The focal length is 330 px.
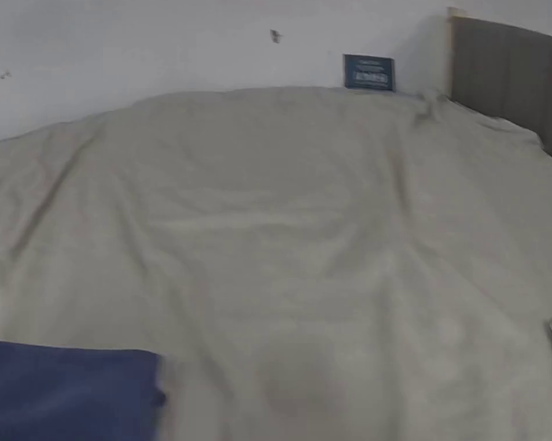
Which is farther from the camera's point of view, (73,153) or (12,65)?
(12,65)

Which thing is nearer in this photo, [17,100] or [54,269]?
[54,269]

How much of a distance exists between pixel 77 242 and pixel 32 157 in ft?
1.668

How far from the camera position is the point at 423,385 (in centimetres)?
21.1

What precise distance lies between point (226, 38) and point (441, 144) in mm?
749

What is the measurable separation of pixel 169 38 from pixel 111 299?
994 mm

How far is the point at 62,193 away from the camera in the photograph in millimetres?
443

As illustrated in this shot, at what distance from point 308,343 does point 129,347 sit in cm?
14.1

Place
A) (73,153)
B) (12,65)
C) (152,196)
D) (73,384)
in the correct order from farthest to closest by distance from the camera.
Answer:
1. (12,65)
2. (73,153)
3. (152,196)
4. (73,384)

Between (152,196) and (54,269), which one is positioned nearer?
(54,269)

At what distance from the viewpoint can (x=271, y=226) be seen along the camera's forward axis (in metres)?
0.356

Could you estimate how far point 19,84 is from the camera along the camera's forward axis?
3.077 ft

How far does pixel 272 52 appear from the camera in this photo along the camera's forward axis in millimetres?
1036

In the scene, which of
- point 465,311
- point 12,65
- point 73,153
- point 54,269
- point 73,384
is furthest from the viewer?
point 12,65

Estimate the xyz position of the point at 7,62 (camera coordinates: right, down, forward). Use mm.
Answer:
(-913, -685, 885)

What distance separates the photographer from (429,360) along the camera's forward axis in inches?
8.96

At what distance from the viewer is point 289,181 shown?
44.1 cm

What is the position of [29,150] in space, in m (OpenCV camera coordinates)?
(-0.640, -0.235, 0.720)

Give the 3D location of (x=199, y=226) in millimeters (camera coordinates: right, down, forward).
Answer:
(-82, 5, 356)

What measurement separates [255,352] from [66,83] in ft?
3.917

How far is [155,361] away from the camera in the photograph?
0.695ft

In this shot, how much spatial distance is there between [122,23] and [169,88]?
279 mm

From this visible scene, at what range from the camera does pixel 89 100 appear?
1.021 meters
